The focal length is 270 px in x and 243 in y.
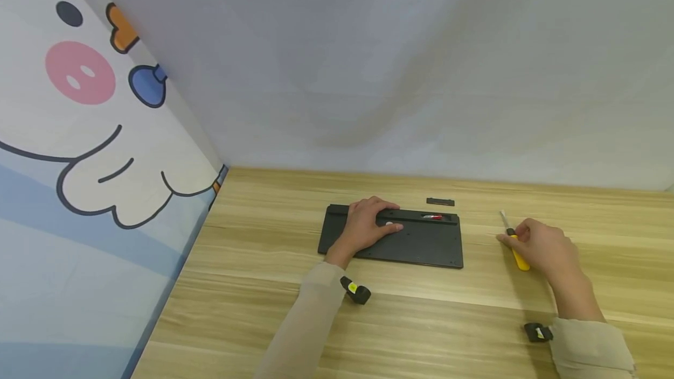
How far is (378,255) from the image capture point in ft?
1.780

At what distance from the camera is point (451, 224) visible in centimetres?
55.5

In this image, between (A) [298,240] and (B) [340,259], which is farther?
(A) [298,240]

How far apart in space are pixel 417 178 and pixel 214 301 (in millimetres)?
513

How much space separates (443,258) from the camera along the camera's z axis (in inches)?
20.61

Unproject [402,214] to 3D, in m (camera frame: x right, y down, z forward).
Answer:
(0.138, 0.058, 0.578)

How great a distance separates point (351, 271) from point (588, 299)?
362 millimetres

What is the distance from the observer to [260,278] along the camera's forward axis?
0.548 m

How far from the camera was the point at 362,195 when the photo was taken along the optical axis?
62.5 centimetres

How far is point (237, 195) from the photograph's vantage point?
66.5 centimetres

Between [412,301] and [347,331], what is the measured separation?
0.131m

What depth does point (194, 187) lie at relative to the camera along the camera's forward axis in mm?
620

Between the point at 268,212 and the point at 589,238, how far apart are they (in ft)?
2.153

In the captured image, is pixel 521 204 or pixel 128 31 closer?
pixel 128 31

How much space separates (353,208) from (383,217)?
0.070 meters

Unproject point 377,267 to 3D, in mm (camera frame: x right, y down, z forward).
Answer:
(80, 169, 533)

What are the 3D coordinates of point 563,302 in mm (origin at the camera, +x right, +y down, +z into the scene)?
(328, 181, 388)

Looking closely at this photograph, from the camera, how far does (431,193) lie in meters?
0.620

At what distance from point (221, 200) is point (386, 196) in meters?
0.394

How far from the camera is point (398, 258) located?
0.535 m
